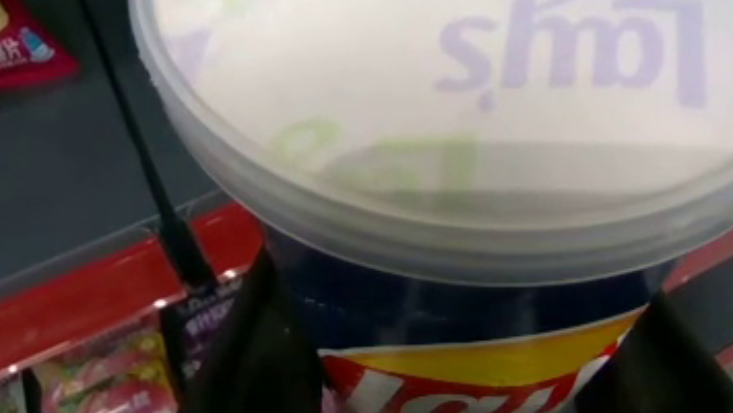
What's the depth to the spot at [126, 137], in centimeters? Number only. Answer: 39.7
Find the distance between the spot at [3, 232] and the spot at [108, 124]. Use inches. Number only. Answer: 3.4
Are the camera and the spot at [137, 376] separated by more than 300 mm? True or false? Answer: True
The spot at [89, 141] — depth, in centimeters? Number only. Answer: 39.8
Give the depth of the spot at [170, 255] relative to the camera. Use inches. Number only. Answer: 14.1
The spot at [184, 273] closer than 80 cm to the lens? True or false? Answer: True
